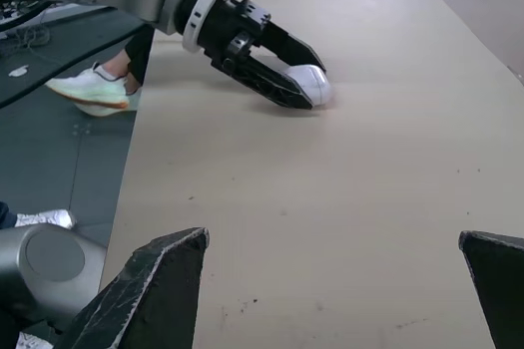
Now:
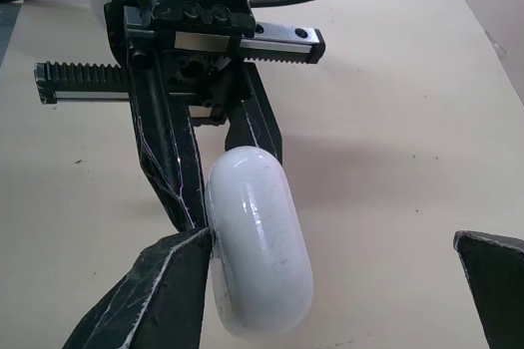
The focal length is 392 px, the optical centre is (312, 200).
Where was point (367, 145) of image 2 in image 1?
[414, 165]
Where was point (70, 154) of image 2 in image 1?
[184, 192]
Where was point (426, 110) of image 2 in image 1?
[462, 133]
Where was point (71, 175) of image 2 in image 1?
[186, 207]
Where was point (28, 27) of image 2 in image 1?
[146, 111]
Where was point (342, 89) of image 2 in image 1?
[387, 125]
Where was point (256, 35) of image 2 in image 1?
moved
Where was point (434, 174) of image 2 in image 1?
[477, 182]
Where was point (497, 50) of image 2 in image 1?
[521, 80]
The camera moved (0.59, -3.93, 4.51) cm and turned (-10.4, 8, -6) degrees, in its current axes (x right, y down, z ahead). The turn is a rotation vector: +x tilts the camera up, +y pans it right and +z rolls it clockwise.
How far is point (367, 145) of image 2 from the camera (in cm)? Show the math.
In image 1: (414, 165)
Lens distortion: small
Without the rotation = (414, 165) rotated by (10.4, -8, 6) degrees = (366, 101)
Disparity in y = 101 − 145 = -44 px
Pixels from centre = 101 − 200 = -99 px
Depth = (focal length × move down − pixels from centre × move ahead) ÷ disparity = (392 × (-3.93) − (-99) × 4.51) ÷ (-44) = (-1540.56 − (-446.49)) ÷ (-44) = -1094.07 ÷ (-44) = 24.9 cm
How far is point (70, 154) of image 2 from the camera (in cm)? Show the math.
In image 1: (184, 192)
Lens distortion: small
Without the rotation = (184, 192) rotated by (10.4, -8, 6) degrees = (122, 99)
Disparity in y = 99 − 154 = -55 px
Pixels from centre = 99 − 200 = -101 px
Depth = (focal length × move down − pixels from centre × move ahead) ÷ disparity = (392 × (-3.93) − (-101) × 4.51) ÷ (-55) = (-1540.56 − (-455.51)) ÷ (-55) = -1085.05 ÷ (-55) = 19.7 cm
